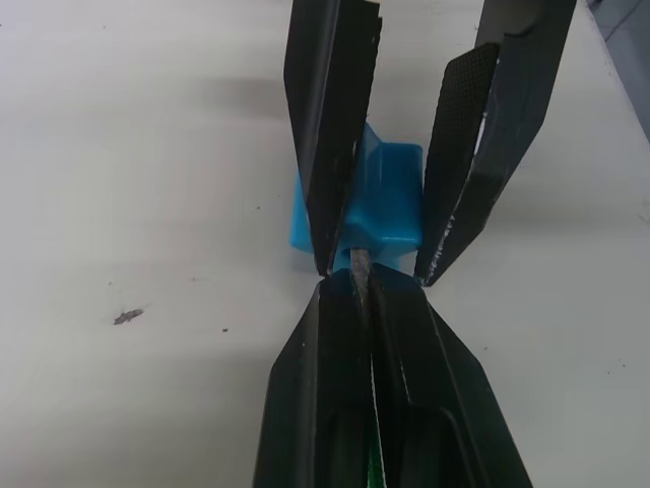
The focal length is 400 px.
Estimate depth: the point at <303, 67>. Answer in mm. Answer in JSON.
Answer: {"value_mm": 78}
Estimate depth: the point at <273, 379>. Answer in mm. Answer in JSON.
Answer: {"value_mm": 64}
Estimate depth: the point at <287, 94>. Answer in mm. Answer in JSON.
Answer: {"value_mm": 85}
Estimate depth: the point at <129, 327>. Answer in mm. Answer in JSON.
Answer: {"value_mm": 104}
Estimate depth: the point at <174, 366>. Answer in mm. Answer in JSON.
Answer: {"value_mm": 99}
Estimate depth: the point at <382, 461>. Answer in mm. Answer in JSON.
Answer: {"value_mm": 63}
